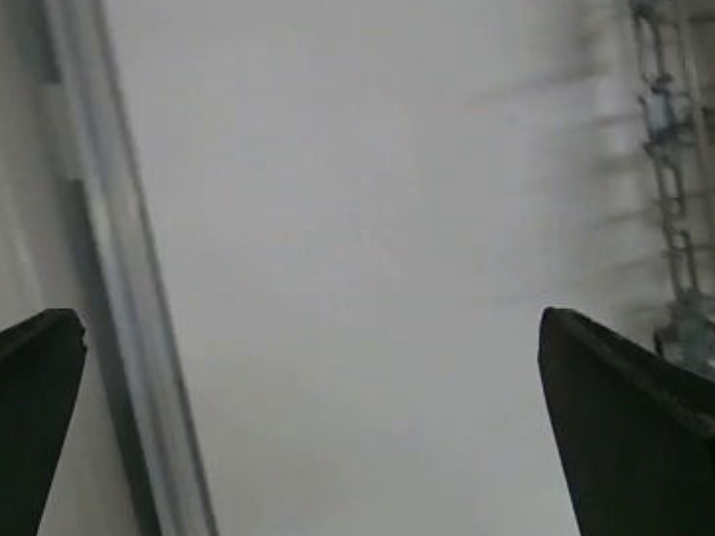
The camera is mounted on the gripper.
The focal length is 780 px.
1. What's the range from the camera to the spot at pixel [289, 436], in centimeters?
51.7
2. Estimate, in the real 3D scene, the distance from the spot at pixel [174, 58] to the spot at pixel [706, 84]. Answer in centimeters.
33.7
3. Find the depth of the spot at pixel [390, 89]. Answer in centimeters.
49.3
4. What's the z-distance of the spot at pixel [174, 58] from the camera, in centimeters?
51.3
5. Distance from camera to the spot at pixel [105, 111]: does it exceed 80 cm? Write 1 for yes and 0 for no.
0
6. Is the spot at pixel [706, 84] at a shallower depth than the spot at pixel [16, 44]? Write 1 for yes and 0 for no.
1
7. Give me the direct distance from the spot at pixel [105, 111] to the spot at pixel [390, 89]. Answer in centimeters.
19.9
